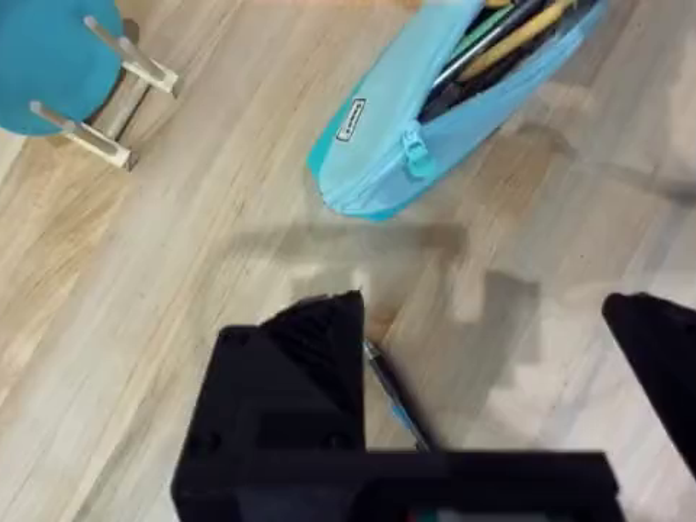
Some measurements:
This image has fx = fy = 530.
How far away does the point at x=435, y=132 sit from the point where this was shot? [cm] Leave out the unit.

32.1

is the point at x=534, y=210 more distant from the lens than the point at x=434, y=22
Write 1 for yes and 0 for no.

1

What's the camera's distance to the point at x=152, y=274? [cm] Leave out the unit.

41.3

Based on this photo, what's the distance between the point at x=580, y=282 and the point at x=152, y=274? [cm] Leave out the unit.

33.1

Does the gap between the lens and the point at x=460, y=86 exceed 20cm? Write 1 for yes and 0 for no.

1

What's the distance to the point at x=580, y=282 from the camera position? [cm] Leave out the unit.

40.2

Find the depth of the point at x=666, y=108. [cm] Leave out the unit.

40.8

